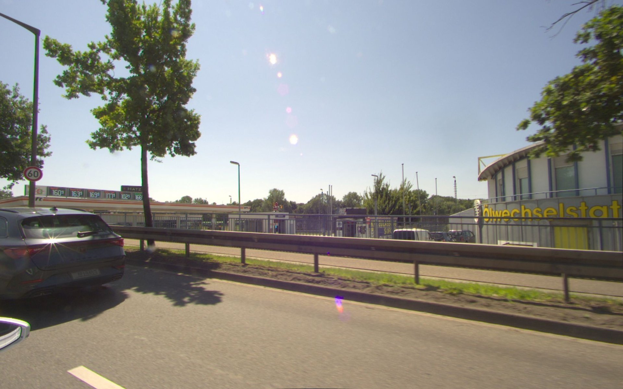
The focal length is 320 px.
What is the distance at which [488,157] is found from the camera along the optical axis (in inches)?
900

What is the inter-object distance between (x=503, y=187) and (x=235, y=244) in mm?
18803

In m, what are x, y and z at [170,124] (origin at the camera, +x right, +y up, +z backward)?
(-3.92, 2.03, -8.84)

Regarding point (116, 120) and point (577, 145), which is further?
point (116, 120)

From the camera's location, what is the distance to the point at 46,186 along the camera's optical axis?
3288 centimetres

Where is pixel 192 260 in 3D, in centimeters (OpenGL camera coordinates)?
(-285, -137, -759)

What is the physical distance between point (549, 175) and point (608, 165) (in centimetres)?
250

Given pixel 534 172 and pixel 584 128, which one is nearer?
pixel 584 128

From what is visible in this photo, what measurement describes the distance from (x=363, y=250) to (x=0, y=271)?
511cm

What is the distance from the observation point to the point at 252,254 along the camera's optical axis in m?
9.70

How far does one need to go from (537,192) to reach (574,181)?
5.98ft

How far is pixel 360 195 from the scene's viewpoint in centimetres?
3103

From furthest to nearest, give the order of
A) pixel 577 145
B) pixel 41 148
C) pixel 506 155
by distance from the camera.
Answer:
1. pixel 506 155
2. pixel 41 148
3. pixel 577 145

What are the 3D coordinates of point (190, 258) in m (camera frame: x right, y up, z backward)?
(-3.10, -1.44, -8.12)

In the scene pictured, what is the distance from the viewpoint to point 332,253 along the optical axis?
5.84m

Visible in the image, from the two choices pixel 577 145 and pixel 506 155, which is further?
pixel 506 155

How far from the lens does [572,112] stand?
5480 mm

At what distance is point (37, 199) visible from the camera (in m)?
31.9

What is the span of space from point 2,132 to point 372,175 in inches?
1091

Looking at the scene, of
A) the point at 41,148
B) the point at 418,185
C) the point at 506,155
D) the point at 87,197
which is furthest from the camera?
the point at 87,197

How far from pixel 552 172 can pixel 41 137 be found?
2688cm

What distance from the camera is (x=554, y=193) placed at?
15.5 meters

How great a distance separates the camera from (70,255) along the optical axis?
4.39m
